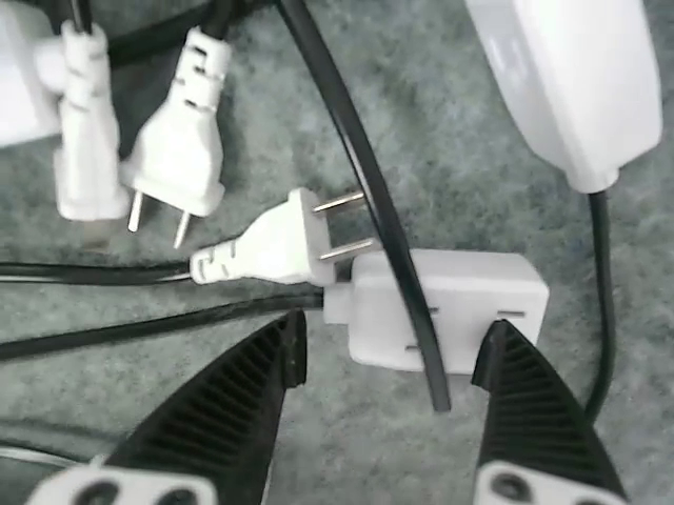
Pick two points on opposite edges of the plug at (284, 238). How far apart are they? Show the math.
Physical size ≈ 2.2 cm
Edge pixels: (283, 283), (285, 202)
Apparent size = √((285 − 283)² + (283 − 202)²) = 81 px
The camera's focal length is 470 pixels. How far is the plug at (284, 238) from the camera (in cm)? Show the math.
Distance from the camera = focal length × physical size / apparent size = 470 × 2.2 / 81 = 12.8 cm
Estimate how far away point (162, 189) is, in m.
0.119
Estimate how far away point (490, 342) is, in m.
0.121
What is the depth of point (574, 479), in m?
0.078
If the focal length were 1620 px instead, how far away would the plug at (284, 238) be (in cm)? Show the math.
Distance from the camera = focal length × physical size / apparent size = 1620 × 2.2 / 81 = 44.0 cm
